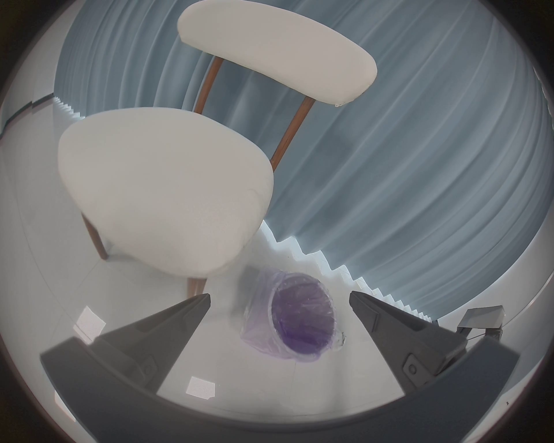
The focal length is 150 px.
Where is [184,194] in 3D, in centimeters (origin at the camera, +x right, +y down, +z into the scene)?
(-10.1, -3.0, 14.7)

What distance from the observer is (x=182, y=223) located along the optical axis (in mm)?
127

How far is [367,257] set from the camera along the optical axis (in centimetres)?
81.1

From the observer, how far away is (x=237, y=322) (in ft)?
1.476

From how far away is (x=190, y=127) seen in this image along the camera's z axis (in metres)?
0.251

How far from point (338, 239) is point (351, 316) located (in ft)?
1.500

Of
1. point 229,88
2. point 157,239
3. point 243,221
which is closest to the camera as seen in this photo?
point 157,239

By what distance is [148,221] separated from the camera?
11.0 centimetres

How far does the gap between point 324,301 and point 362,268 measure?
0.566 metres

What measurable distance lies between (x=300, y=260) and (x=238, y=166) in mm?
675

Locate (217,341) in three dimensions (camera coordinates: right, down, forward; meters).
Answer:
(-0.190, 0.383, 0.378)

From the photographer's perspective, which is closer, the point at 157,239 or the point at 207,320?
the point at 157,239

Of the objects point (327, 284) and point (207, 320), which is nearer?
point (207, 320)

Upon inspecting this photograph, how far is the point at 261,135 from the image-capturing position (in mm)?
548

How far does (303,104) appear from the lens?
32.0cm

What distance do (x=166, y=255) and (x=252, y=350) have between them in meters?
0.508

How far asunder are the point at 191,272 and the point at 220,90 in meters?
0.574

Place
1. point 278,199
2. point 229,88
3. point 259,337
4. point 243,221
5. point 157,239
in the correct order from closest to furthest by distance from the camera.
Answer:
point 157,239
point 243,221
point 259,337
point 229,88
point 278,199

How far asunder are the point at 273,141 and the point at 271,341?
0.638 m

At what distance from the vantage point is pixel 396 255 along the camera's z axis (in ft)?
2.224

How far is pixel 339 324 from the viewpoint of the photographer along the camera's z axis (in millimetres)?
640

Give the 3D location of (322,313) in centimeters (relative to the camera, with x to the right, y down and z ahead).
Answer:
(14.1, 28.5, 40.5)
